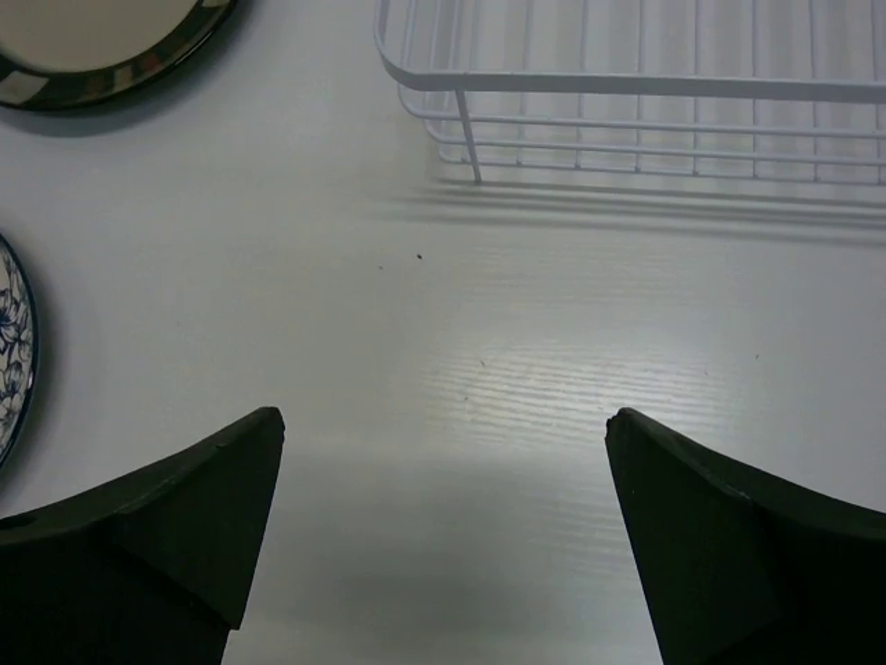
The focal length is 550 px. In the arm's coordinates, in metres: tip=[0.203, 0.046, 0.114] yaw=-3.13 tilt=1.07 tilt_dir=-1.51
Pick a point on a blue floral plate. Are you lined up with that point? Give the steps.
Blue floral plate: at (17, 298)
Where the gripper would land, going straight down: (469, 435)
Gap right in the picture: about -0.246 m
Gap up in the picture: about 0.076 m
Picture right, in the arm's axes = (cos(yaw), sin(yaw)) = (cos(-3.13), sin(-3.13)) = (-1.000, -0.012)
Picture up, in the arm's axes = (-sin(yaw), cos(yaw)) = (0.012, -1.000)
Move = gap right * picture right + gap up * picture up = -0.246 * (-1.000, -0.012) + 0.076 * (0.012, -1.000) = (0.247, -0.073) m
New position = tip + move = (0.203, 0.046) + (0.247, -0.073) = (0.450, -0.027) m
Distance to move = sqrt(0.247^2 + (-0.073)^2) = 0.258 m
Lined up (within 0.02 m)? 0.258 >= 0.02, so no
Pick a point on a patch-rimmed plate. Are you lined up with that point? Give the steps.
Patch-rimmed plate: at (32, 86)
Where the gripper would land, going straight down: (469, 435)
Gap right in the picture: about -0.249 m
Gap up in the picture: about 0.201 m
Picture right, in the arm's axes = (cos(yaw), sin(yaw)) = (cos(-3.13), sin(-3.13)) = (-1.000, -0.012)
Picture up, in the arm's axes = (-sin(yaw), cos(yaw)) = (0.012, -1.000)
Move = gap right * picture right + gap up * picture up = -0.249 * (-1.000, -0.012) + 0.201 * (0.012, -1.000) = (0.251, -0.198) m
New position = tip + move = (0.203, 0.046) + (0.251, -0.198) = (0.454, -0.152) m
Distance to move = sqrt(0.251^2 + (-0.198)^2) = 0.320 m
Lined up (within 0.02 m)? 0.320 >= 0.02, so no
